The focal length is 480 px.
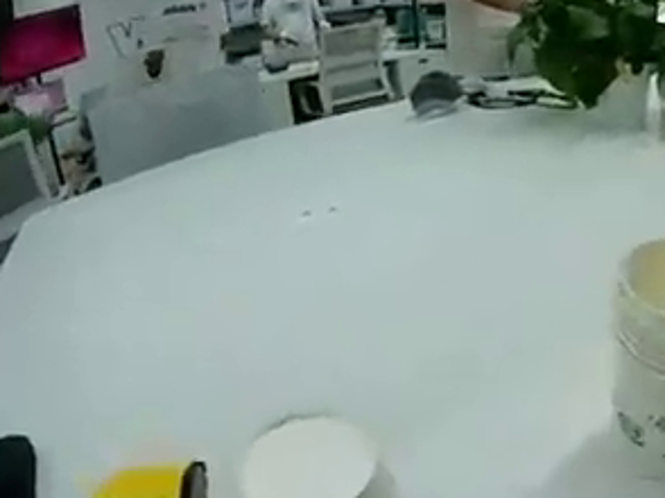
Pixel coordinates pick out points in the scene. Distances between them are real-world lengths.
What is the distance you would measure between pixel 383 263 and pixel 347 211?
151 millimetres

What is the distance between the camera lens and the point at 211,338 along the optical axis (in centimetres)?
40.0

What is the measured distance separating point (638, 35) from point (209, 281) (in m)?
0.755

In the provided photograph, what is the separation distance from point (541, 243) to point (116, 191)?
874 mm

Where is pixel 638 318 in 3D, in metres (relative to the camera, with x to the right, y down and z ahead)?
(0.118, 0.028, 0.158)

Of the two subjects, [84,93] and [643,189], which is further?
[84,93]

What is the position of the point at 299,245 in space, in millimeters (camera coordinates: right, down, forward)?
(-37, -4, 532)

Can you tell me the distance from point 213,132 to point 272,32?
130.22 inches

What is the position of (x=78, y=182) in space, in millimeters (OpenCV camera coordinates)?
(-2559, -613, 4215)

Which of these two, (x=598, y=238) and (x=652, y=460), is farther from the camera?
(x=598, y=238)

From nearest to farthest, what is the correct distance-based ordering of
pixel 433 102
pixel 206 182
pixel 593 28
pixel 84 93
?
pixel 593 28, pixel 206 182, pixel 433 102, pixel 84 93

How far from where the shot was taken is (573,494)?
0.197 m

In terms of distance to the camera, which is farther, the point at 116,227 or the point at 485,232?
the point at 116,227

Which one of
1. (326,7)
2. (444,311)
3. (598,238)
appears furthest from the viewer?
(326,7)

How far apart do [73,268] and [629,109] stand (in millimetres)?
960

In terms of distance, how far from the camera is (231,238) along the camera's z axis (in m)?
0.591

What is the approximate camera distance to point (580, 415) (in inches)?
9.51

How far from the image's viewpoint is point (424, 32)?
168.82 inches

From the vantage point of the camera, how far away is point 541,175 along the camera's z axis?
59.5 cm

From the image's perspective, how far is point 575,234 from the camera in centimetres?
43.4

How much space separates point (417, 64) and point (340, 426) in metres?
3.353

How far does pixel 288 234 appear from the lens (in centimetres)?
56.7

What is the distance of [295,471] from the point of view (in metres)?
0.159
